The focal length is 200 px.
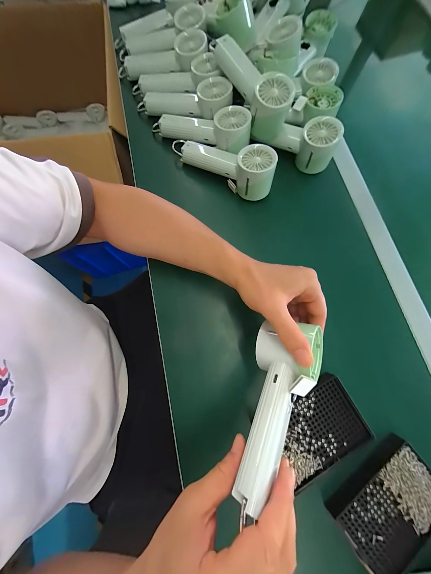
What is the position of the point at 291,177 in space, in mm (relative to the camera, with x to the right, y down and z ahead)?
(159, -229, 413)

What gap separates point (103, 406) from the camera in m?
0.325

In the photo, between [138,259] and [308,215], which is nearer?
[308,215]

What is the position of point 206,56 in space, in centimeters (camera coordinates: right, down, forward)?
(-1.7, -42.8, 36.6)

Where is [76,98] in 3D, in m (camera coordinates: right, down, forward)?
(-0.506, -0.684, 0.716)

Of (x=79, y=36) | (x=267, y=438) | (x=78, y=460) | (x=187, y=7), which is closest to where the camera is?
(x=267, y=438)

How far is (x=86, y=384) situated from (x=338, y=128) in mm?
575

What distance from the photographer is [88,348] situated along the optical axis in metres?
0.303

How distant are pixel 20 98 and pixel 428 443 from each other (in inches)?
61.72

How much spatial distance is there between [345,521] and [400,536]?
0.070m

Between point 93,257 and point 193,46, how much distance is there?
827 millimetres

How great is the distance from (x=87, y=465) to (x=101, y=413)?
6.3cm

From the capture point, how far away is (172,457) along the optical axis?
13.70 inches

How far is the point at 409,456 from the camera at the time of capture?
258 mm

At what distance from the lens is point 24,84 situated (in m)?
0.726

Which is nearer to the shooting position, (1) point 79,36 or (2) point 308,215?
(2) point 308,215

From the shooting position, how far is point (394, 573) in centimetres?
23.4

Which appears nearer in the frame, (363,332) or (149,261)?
(149,261)

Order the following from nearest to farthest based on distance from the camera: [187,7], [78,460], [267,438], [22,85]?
[267,438]
[78,460]
[187,7]
[22,85]

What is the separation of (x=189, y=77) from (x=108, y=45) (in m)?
0.262

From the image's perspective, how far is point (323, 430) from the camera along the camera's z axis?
26.9cm

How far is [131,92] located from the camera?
424mm

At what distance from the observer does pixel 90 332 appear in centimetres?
30.4
